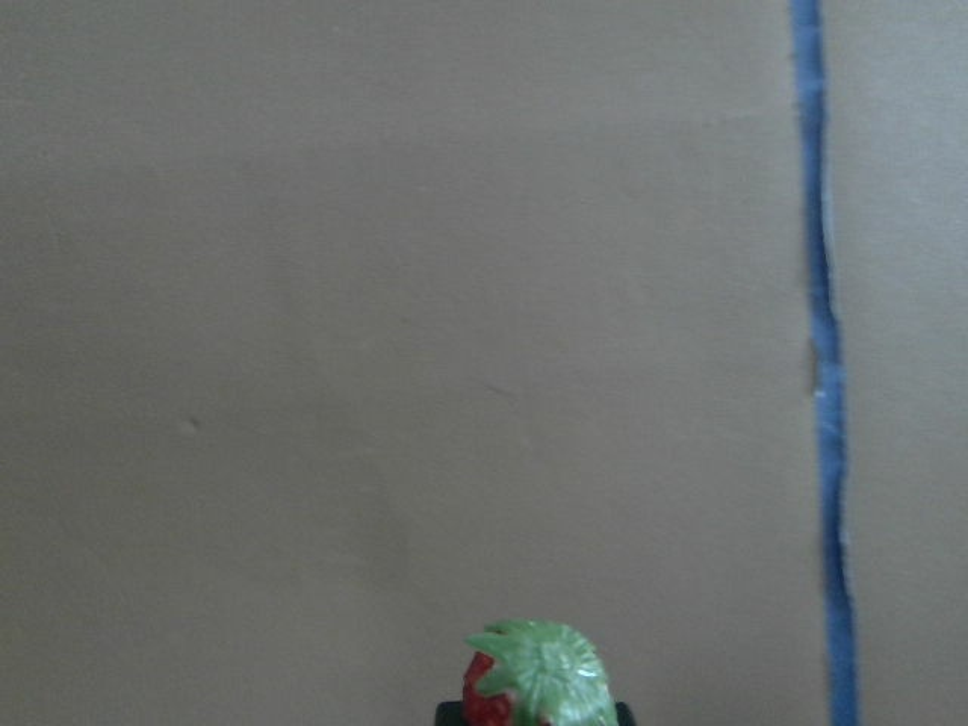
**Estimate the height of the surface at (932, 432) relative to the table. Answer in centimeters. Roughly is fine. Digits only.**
0

